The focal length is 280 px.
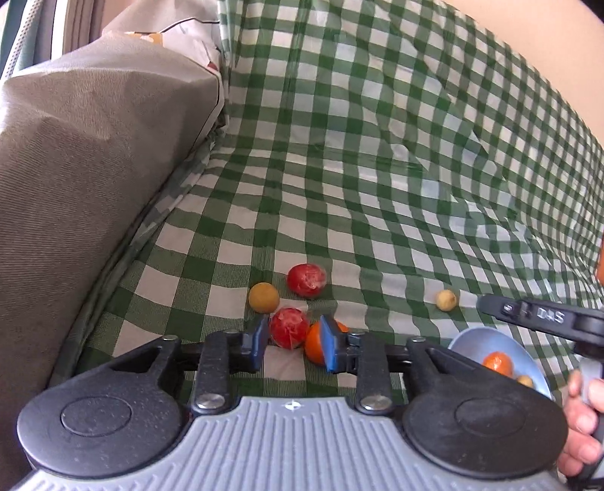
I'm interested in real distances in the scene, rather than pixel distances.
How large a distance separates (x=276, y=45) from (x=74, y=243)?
453 mm

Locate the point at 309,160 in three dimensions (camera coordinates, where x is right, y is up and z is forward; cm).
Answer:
(2.4, 15.3, 45.3)

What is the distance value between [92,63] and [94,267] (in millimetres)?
184

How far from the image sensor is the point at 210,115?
33.6cm

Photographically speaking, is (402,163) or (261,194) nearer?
(261,194)

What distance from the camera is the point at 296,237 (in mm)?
318

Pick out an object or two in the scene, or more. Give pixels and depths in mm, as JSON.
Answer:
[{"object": "grey covered armrest", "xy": [76, 170], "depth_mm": 128}, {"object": "orange", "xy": [498, 363], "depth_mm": 216}, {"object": "blue plate", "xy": [468, 342], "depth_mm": 246}, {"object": "red fruit", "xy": [289, 327], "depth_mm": 204}, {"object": "green checked cloth", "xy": [378, 170], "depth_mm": 466}, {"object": "small tan fruit", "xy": [446, 299], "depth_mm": 297}]

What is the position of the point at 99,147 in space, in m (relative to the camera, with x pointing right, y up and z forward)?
(-0.130, 0.070, 0.143)

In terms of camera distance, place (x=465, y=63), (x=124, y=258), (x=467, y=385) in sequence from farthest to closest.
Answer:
1. (x=465, y=63)
2. (x=124, y=258)
3. (x=467, y=385)

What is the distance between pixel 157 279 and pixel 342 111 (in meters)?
0.399

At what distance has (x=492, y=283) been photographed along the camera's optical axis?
0.371 m

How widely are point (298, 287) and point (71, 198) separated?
197 millimetres

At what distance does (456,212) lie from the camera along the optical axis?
453mm

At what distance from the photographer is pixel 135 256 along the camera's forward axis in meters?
0.218

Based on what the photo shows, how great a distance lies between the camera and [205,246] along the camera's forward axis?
267 mm

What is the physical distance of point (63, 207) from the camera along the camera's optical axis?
124mm

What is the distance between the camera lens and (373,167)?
1.529ft

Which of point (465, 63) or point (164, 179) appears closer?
point (164, 179)
